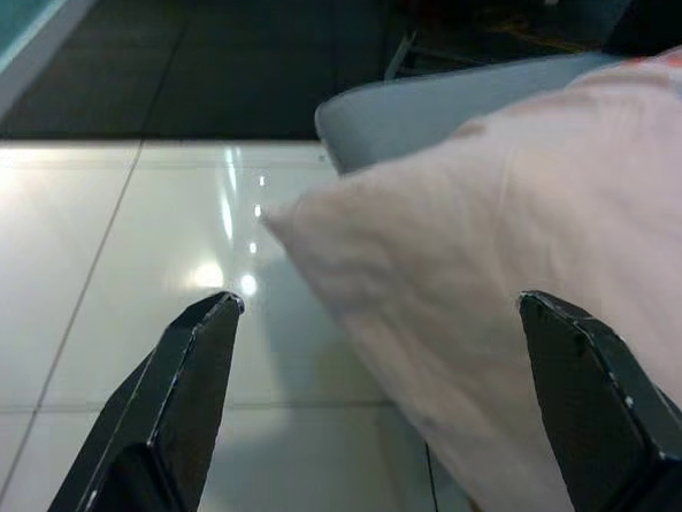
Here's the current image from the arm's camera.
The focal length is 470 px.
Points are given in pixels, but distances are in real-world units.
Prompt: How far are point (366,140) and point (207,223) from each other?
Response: A straight line from point (366,140) to point (207,223) would be 522mm long.

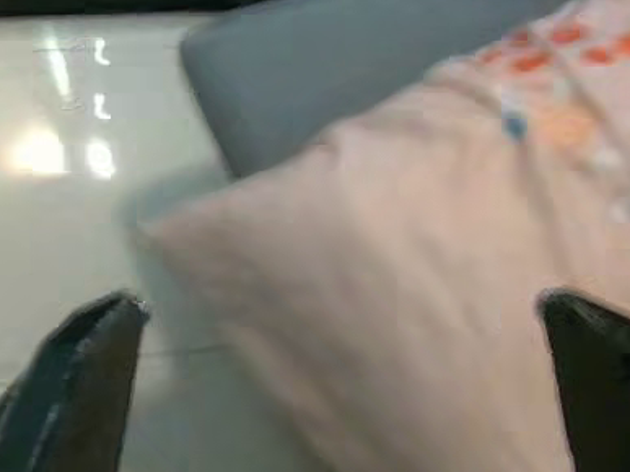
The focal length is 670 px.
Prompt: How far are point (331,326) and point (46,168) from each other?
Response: A straight line from point (331,326) to point (46,168) would be 756mm long.

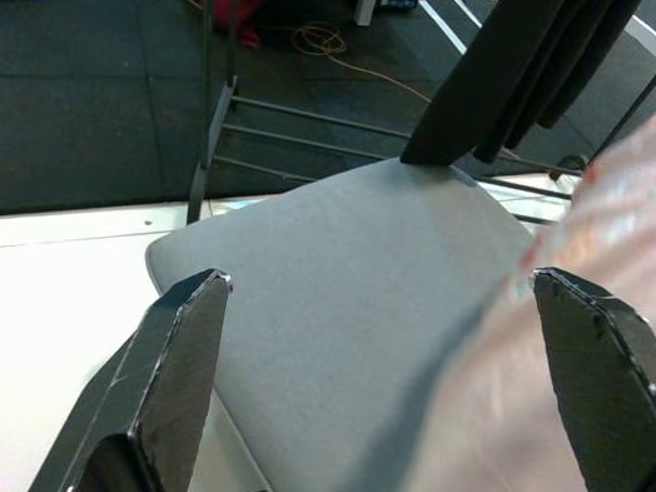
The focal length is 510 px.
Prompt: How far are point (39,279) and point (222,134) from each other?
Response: A straight line from point (39,279) to point (222,134) would be 540mm long.

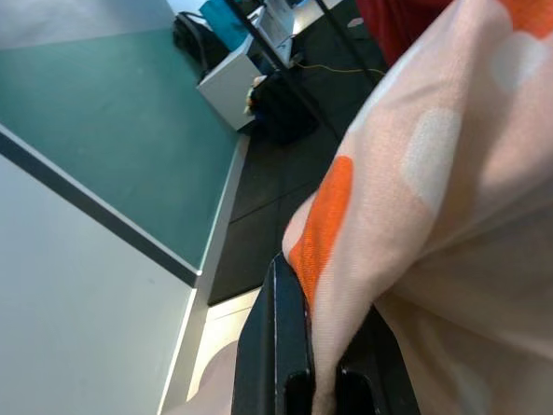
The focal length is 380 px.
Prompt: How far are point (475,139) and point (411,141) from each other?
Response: A straight line from point (475,139) to point (411,141) would be 13mm long.

